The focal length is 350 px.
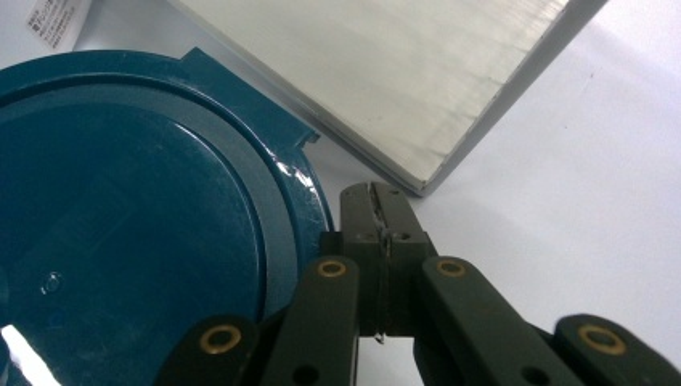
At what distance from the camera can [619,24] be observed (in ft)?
0.687

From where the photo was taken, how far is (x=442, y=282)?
0.221 ft

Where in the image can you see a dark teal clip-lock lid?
[137, 217]

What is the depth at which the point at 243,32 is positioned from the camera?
0.592 feet

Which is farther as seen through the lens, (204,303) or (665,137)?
(665,137)

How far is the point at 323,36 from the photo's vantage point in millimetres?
181

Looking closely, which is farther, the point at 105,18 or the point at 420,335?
the point at 105,18

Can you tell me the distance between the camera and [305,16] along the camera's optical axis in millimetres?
185

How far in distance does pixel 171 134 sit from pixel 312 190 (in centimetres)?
3.8

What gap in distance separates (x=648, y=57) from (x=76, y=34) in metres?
0.324

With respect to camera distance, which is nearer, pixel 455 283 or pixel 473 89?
pixel 455 283

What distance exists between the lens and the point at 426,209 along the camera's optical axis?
0.560 ft

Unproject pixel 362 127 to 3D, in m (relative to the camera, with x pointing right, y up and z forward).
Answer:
(0.011, 0.031, 0.165)

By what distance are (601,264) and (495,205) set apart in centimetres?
5.6

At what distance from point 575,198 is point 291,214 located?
0.517 feet

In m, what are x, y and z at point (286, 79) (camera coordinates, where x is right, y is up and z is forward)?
(-0.026, 0.056, 0.173)

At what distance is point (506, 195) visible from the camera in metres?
0.174

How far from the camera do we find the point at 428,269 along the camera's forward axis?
7.2cm
